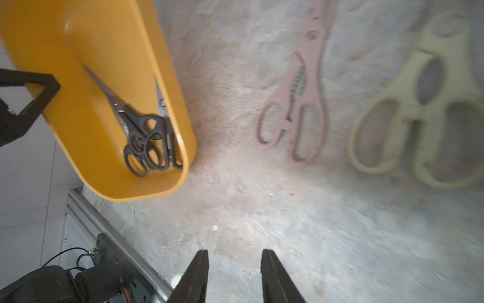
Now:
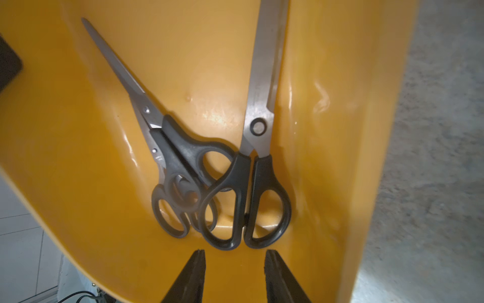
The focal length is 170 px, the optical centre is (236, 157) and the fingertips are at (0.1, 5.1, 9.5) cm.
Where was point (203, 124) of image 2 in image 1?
[143, 107]
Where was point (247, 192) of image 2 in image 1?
[166, 137]
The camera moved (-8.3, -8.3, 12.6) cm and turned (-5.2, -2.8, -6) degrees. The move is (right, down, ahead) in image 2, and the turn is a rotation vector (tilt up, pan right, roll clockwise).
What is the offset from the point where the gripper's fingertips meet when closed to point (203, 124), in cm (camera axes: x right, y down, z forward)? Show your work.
Match in image 1: (143, 107)
Lens distortion: small, but non-square pixels can throw off triangulation
Estimated depth ≈ 11.3 cm
Right of the camera = (x - centre x) · depth / focal length = (203 - 236) · 11.3 / 170 = -2.2 cm
Down from the camera = (y - centre y) · depth / focal length = (124 - 157) · 11.3 / 170 = -2.2 cm
From the fingertips = (right, down, depth) - fingertips = (-2.2, -2.2, 11.3) - (0.1, 5.1, 9.5) = (-2.3, -7.3, 1.8) cm
Is that point where the fingertips would close? no
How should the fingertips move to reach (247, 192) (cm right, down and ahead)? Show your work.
Match in image 1: (166, 137)
Lens distortion: small, but non-square pixels can throw off triangulation
Estimated depth ≈ 11.1 cm
Right of the camera ≈ 0.8 cm
Down from the camera ≈ 2.1 cm
From the fingertips = (right, down, depth) - fingertips = (0.8, 2.1, 11.1) - (0.1, 5.1, 9.5) = (0.7, -3.0, 1.6) cm
Is that point where the fingertips would close? no
